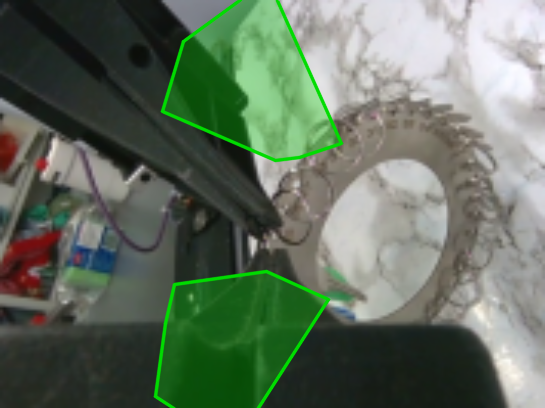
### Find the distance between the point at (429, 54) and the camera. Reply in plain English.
Roughly 30.2 cm from the viewpoint.

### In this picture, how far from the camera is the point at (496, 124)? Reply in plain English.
That's 24.0 cm.

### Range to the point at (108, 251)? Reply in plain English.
The depth is 76.1 cm.

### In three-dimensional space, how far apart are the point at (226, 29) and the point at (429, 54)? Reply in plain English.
Just about 47.6 cm.

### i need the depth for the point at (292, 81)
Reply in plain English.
Maybe 45.7 cm.

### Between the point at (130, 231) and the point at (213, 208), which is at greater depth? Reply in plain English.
My answer is the point at (130, 231).

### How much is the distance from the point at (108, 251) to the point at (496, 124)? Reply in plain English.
Around 71.6 cm.

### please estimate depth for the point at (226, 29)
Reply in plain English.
Around 68.4 cm.

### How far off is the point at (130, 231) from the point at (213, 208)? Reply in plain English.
approx 32.9 cm

